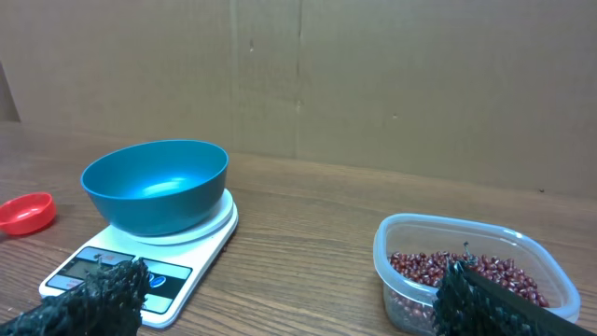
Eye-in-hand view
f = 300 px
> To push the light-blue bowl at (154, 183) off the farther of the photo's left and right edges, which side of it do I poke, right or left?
Left.
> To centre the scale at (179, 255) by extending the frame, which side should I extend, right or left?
Left.
